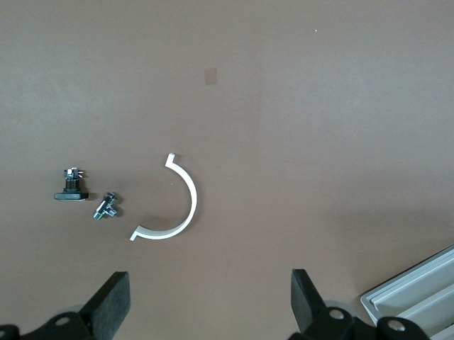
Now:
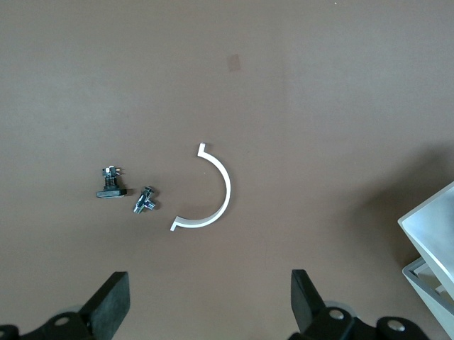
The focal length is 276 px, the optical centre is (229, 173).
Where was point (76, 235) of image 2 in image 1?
[28, 236]
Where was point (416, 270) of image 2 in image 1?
[374, 298]
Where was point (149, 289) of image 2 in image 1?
hidden
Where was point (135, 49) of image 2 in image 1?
[111, 51]
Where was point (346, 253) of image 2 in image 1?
hidden
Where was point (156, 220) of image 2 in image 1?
[116, 228]
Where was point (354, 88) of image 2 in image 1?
[327, 114]
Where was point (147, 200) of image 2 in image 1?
[108, 207]
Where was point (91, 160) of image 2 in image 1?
[54, 159]
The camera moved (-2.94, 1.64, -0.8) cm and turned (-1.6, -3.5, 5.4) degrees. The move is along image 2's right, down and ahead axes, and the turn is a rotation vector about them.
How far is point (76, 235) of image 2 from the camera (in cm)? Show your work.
Match in image 1: (28, 236)
Lens distortion: small
With the camera's turn undone = (28, 236) rotated by (1.6, 3.5, -5.4) degrees = (60, 243)
Shift in x = 60 - 76 = -16 px
Pixels from centre = 60 - 229 = -169 px
Depth = (focal length * move right - pixels from centre * move ahead) / shift = (276 * (-2.94) - (-169) * (-0.8)) / (-16) = (-811.44 - 135.2) / (-16) = -946.64 / (-16) = 59.2 cm
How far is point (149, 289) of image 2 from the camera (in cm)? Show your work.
Match in image 1: hidden, so can't triangulate
Depth by eye ~ 61.9 cm
